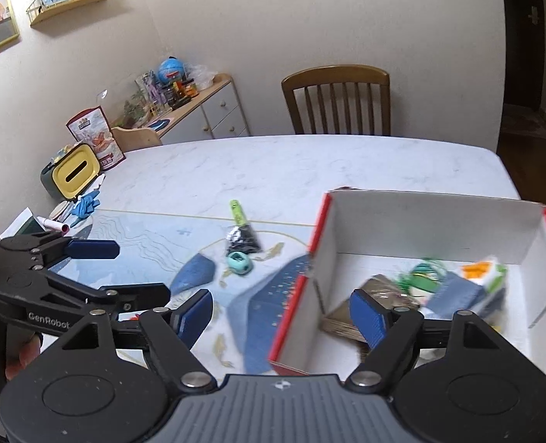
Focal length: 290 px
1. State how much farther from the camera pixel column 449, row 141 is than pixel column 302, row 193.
Estimated 0.629 metres.
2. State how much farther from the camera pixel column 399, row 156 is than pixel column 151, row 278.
Estimated 0.078 metres.
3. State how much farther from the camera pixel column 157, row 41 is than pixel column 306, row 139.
Estimated 0.546 metres.
